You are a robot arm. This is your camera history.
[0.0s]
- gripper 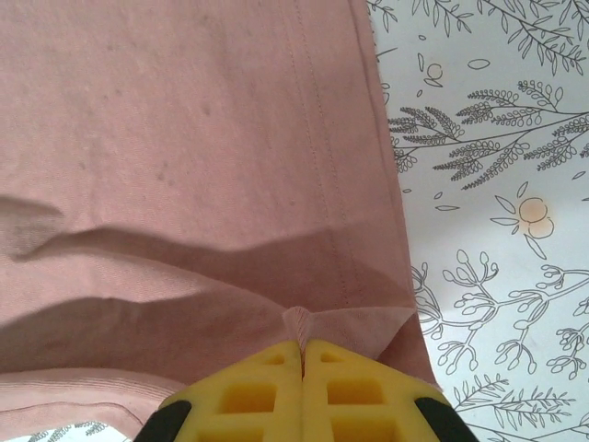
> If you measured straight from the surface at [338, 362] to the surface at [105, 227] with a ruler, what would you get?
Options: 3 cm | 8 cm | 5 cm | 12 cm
12 cm
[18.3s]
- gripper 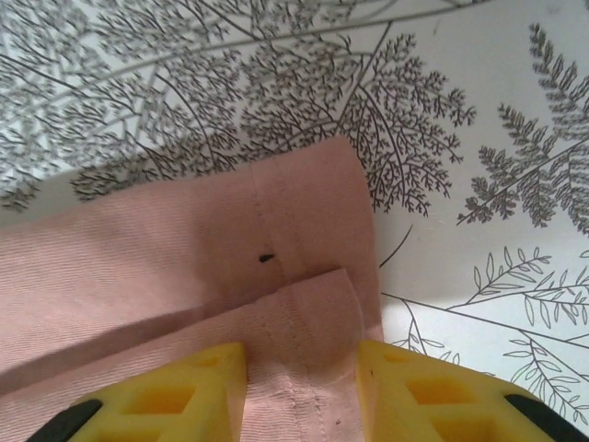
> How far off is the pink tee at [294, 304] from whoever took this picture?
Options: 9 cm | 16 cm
9 cm
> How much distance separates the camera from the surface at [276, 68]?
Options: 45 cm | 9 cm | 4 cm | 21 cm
9 cm
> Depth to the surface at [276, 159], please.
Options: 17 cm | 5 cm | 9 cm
9 cm
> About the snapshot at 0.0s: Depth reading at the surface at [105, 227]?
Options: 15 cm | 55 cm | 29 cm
15 cm
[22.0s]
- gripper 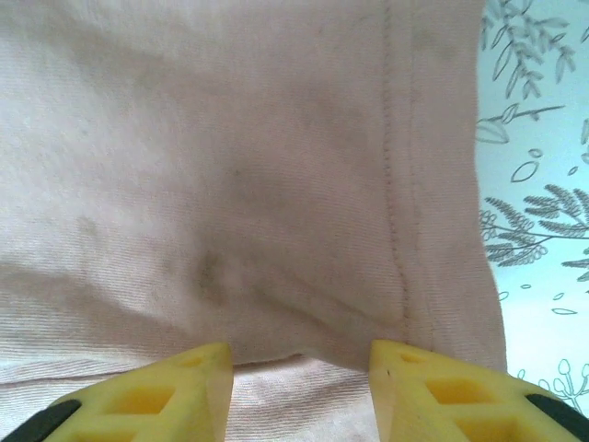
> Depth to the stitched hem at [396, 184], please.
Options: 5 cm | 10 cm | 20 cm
10 cm
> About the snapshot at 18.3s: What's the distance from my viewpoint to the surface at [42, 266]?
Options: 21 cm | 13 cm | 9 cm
9 cm
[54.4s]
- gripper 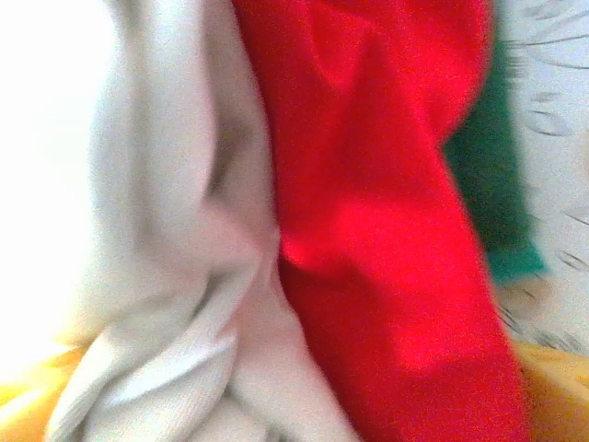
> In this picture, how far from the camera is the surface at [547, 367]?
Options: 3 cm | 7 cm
7 cm
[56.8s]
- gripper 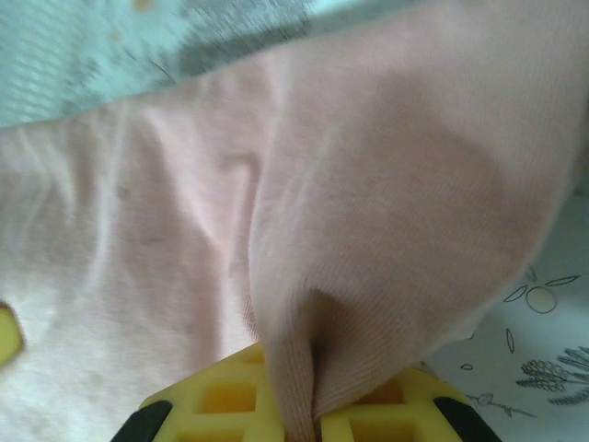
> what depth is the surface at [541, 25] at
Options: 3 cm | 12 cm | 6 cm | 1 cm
12 cm
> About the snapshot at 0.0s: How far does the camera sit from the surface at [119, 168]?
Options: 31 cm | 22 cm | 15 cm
15 cm
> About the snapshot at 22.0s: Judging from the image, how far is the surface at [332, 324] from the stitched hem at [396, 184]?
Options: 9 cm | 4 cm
4 cm
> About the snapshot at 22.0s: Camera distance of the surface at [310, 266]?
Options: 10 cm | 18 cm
10 cm
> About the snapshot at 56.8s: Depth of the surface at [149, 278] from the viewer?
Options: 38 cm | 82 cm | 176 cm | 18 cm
18 cm
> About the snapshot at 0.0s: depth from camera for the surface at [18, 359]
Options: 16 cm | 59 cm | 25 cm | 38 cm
16 cm
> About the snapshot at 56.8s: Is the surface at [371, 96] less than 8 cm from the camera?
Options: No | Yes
No
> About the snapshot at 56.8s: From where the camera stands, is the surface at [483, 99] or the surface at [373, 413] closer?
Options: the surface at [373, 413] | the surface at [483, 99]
the surface at [373, 413]
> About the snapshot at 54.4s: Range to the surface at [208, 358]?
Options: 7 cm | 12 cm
7 cm
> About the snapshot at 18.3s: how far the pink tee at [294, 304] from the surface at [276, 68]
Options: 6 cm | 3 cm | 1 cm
6 cm
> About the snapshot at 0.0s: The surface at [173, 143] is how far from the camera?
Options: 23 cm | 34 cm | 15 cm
15 cm
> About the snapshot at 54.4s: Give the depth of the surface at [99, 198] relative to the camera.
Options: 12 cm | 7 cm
7 cm
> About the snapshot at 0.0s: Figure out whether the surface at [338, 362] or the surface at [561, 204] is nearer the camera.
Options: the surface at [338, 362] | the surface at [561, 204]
the surface at [338, 362]
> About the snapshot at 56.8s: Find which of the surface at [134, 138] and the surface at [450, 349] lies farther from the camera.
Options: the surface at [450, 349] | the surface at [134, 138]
the surface at [134, 138]
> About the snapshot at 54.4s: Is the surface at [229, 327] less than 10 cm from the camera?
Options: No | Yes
Yes
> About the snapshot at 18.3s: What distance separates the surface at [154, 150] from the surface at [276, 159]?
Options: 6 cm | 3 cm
3 cm
